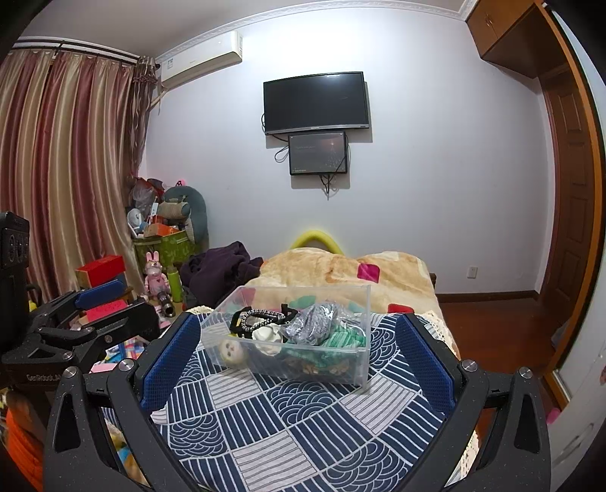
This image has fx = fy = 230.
> Is the spot at <346, 405> or the spot at <378, 109> the nearer one?
Going with the spot at <346, 405>.
> How far is the spot at <324, 172> from where the picture was taken, in m? Round it.
About 1.5 m from the camera.
> From this vantage point, how far off is the spot at <105, 155>, in m? Round it.
Around 1.3 m.
> I need to know: is the spot at <352, 370> over 0.11 m from the camera?
Yes.
> What's the camera's distance to the spot at <269, 183>, in m? Round it.
The camera is 1.7 m from the spot at <269, 183>.
> 0.6 m: is the spot at <427, 116> farther than that from the camera?
Yes.
